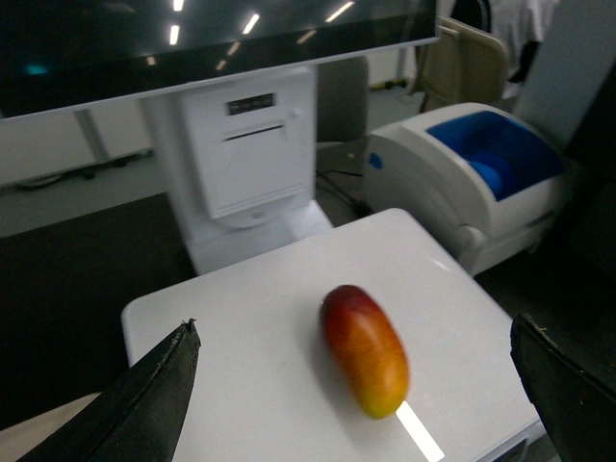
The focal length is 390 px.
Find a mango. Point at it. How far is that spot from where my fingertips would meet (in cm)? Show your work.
Where the fingertips would meet: pixel (350, 327), depth ≈ 10.0 cm
Mango: pixel (364, 344), depth ≈ 30.9 cm
Forward = object depth − fingertip depth = 30.9 − 10.0 = 20.9 cm
Right of the fingertips ≈ 2.9 cm
Down from the fingertips ≈ 6.0 cm
Distance = √(forward² + right² + down²) = √(20.9² + 2.9² + 6.0²) = 21.9 cm
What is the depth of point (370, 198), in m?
0.559
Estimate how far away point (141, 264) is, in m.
0.531
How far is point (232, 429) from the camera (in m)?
0.313
